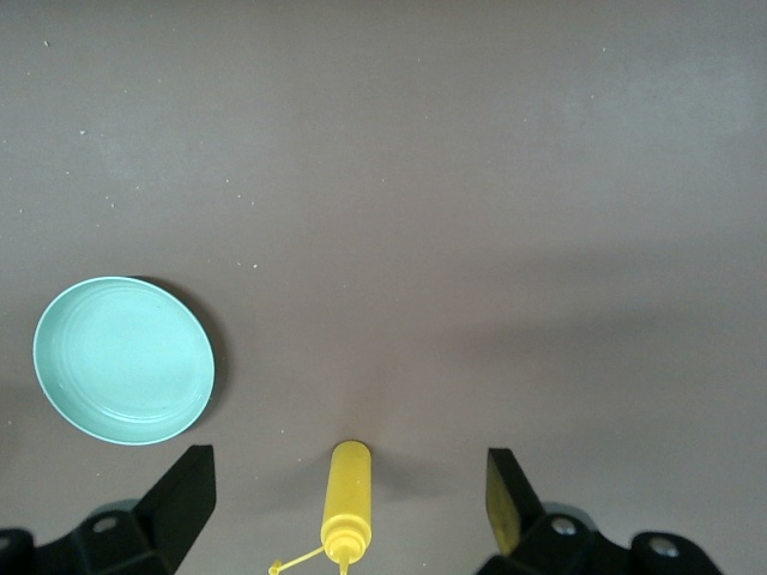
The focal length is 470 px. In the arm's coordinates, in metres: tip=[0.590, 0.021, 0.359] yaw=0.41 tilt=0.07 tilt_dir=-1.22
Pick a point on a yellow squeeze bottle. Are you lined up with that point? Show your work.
Yellow squeeze bottle: pixel (344, 533)
Where the gripper would land: (374, 283)
Offset right in the picture ≈ -0.027 m
Offset up in the picture ≈ -0.198 m
Picture right, in the arm's axes = (cos(yaw), sin(yaw)) = (cos(0.41), sin(0.41)) = (0.917, 0.399)
Picture up, in the arm's axes = (-sin(yaw), cos(yaw)) = (-0.399, 0.917)
Move = offset right × picture right + offset up × picture up = -0.027 × (0.917, 0.399) + (-0.198) × (-0.399, 0.917) = (0.054, -0.192) m
New position = tip + move = (0.590, 0.021) + (0.054, -0.192) = (0.644, -0.171) m
Length of the move = √(0.054² + (-0.192)²) = 0.199 m
Lined up (within 0.02 m)? 0.199 ≥ 0.02, so no
